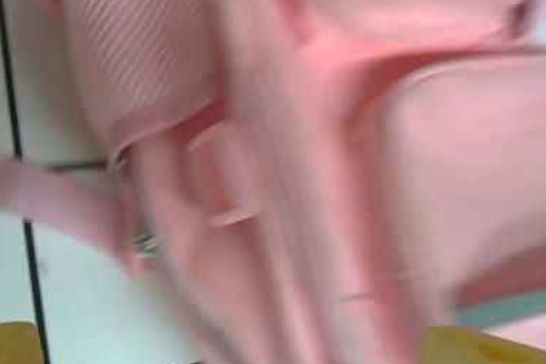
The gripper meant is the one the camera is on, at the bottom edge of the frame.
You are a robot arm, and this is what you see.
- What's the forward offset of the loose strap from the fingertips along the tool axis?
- approx. 15.2 centimeters
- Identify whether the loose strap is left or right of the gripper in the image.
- left
